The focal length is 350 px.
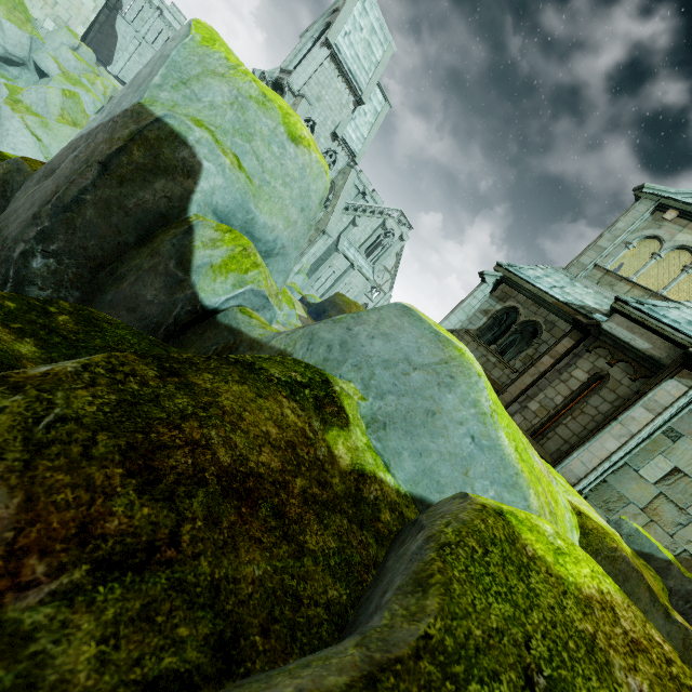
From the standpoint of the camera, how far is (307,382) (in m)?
2.02

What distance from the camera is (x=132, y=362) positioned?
114 cm

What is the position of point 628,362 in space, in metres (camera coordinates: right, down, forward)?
(7.13, 0.42, 8.73)

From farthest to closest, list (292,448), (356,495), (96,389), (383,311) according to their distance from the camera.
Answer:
(383,311)
(356,495)
(292,448)
(96,389)

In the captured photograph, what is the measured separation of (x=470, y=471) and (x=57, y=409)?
6.37ft

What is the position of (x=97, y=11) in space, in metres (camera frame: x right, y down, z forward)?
(-24.90, -33.58, 34.72)

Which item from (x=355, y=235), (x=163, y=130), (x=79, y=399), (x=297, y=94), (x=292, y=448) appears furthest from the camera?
(x=355, y=235)

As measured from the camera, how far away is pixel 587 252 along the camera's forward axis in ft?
43.9

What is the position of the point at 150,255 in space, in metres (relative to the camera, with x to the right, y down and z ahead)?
(-1.72, -0.80, 3.05)

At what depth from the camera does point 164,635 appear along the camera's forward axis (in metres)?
0.60

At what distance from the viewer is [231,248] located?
319 centimetres

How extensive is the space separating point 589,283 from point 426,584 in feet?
50.2

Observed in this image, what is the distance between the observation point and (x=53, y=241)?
2.88 meters

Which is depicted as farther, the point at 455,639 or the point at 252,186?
the point at 252,186

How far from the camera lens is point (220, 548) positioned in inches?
32.1

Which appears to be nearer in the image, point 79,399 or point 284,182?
point 79,399

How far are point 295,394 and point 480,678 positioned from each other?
1323 mm

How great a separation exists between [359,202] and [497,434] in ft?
122

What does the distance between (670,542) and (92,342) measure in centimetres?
1048

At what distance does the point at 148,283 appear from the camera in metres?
2.98

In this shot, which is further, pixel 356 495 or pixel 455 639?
pixel 356 495

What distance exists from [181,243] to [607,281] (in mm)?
14791

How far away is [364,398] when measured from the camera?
2297 mm
